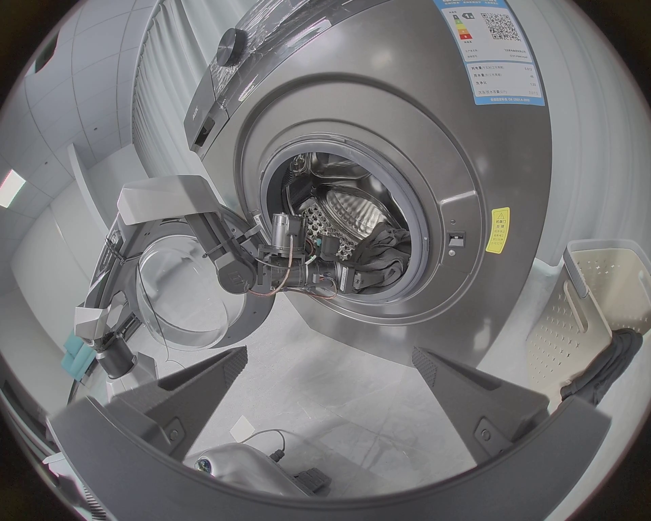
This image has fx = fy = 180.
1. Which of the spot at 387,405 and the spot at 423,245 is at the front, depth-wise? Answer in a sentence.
Between the spot at 423,245 and the spot at 387,405, the nearer to the camera turns out to be the spot at 423,245.
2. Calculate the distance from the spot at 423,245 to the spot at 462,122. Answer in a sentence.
Measured in 3D, the distance from the spot at 423,245 to the spot at 462,122 is 14.4 centimetres.
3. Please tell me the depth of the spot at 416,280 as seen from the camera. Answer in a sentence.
In camera coordinates, the spot at 416,280 has a depth of 24.6 centimetres.
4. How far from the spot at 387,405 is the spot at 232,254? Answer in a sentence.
The distance of the spot at 232,254 from the spot at 387,405 is about 55.3 centimetres.
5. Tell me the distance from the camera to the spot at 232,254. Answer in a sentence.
Looking through the camera, the spot at 232,254 is about 22.2 centimetres away.
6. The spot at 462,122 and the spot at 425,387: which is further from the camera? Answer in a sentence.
When the spot at 462,122 and the spot at 425,387 are compared by camera distance, the farther is the spot at 425,387.
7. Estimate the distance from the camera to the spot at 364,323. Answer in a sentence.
Relative to the camera, the spot at 364,323 sits at a depth of 41.7 centimetres.
